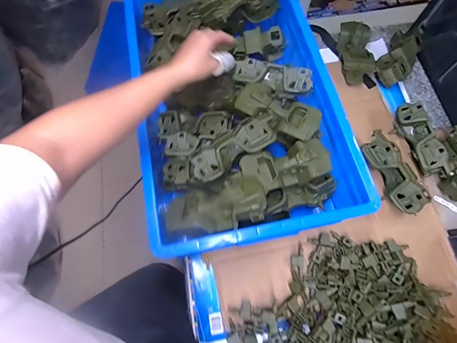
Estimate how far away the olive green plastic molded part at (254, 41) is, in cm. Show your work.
Endpoints: (234, 45), (285, 45)
Actual span ≈ 13.1 cm
Span in pixels = 285 - 234 = 51 px
Focal length ≈ 260 px
Depth = focal length * actual span / span in pixels = 260 * 13.1 / 51 = 66.8 cm
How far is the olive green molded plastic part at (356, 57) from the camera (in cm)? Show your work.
Endpoints: (350, 21), (358, 85)
Actual span ≈ 17.2 cm
Span in pixels = sqrt((358 - 350)^2 + (85 - 21)^2) = 64 px
Depth = focal length * actual span / span in pixels = 260 * 17.2 / 64 = 69.9 cm
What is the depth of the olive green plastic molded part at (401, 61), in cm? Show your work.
Endpoints: (418, 28), (381, 84)
Actual span ≈ 17.5 cm
Span in pixels = sqrt((418 - 381)^2 + (84 - 28)^2) = 67 px
Depth = focal length * actual span / span in pixels = 260 * 17.5 / 67 = 67.9 cm
